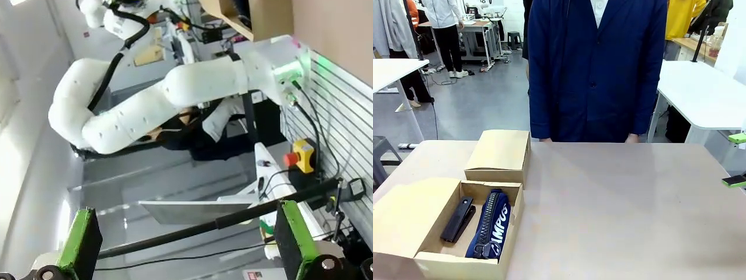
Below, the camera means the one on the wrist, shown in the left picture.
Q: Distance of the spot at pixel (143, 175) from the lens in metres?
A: 4.23m
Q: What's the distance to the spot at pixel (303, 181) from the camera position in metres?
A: 0.94m
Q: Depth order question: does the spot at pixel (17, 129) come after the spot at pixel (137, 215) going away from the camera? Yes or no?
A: No
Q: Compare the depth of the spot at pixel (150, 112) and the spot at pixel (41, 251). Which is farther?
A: The spot at pixel (41, 251)
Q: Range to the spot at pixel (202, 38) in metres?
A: 2.32m
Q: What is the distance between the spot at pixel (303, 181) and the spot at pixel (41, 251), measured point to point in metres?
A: 2.64m
